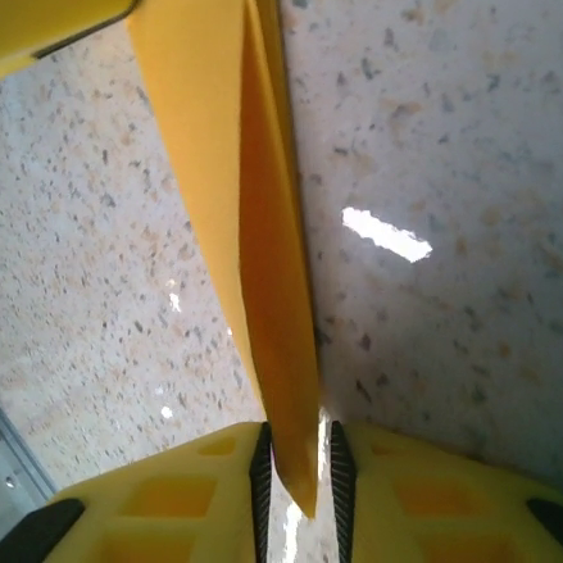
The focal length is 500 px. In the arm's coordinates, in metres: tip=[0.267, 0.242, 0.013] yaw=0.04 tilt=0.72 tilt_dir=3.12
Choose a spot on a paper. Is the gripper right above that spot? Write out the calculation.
Paper: pixel (205, 31)
Where the gripper would land: (301, 446)
Gap right in the image ≈ -0.023 m
Gap up in the image ≈ 0.071 m
Image right, in the arm's axes = (cos(yaw), sin(yaw)) = (cos(0.04), sin(0.04)) = (0.999, 0.040)
Image up, in the arm's axes = (-sin(yaw), cos(yaw)) = (-0.040, 0.999)
Move = gap right · image right + gap up · image up = -0.023 · (0.999, 0.040) + 0.071 · (-0.040, 0.999) = (-0.026, 0.070) m
New position = tip + move = (0.267, 0.242) + (-0.026, 0.070) = (0.241, 0.312) m
Distance to move = √((-0.026)² + 0.070²) = 0.075 m
Lined up (within 0.02 m)? 0.075 ≥ 0.02, so no
